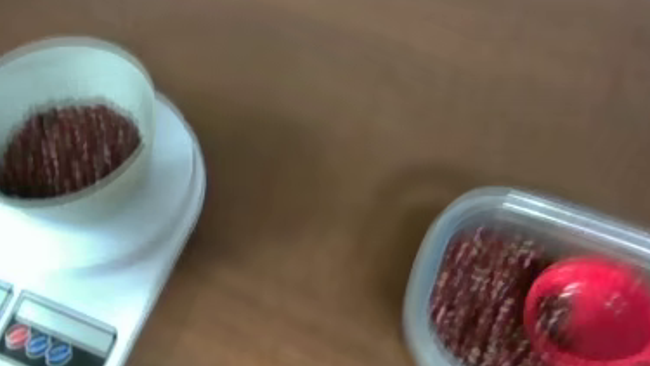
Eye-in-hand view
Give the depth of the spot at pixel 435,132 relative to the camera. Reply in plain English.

The distance from the camera to the spot at pixel 435,132 is 17.5 in.

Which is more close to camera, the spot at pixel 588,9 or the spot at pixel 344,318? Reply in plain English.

Of the spot at pixel 588,9 and the spot at pixel 344,318, the lower depth value goes to the spot at pixel 344,318.

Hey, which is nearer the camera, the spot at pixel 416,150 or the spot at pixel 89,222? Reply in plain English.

Of the two, the spot at pixel 416,150 and the spot at pixel 89,222, the one nearest the camera is the spot at pixel 89,222.

